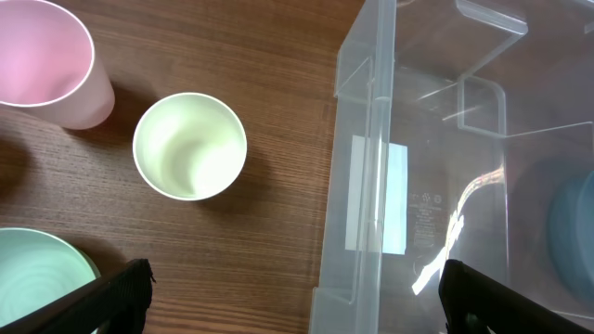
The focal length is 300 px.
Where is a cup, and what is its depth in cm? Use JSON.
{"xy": [190, 140], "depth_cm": 28.7}
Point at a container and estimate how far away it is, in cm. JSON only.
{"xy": [465, 72], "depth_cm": 37.1}
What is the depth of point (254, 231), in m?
0.29
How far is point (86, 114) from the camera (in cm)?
23.8
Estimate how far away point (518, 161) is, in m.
0.37
